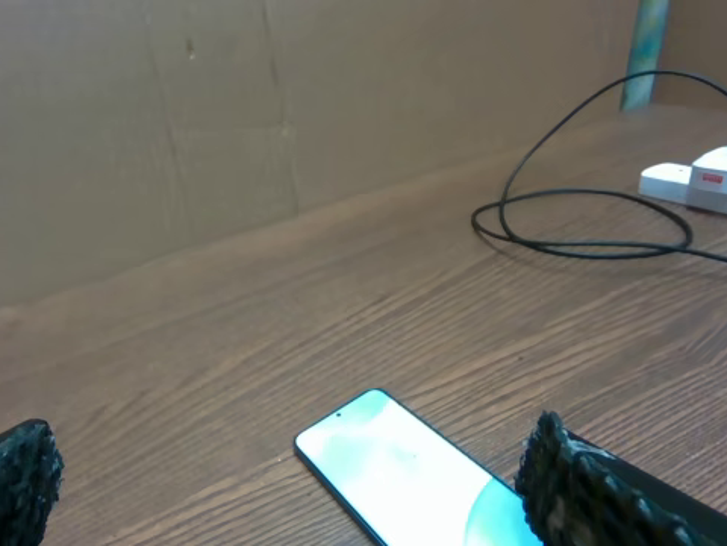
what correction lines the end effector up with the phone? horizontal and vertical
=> 6.8 centimetres right, 15.4 centimetres down.
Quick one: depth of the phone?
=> 26.5 centimetres.
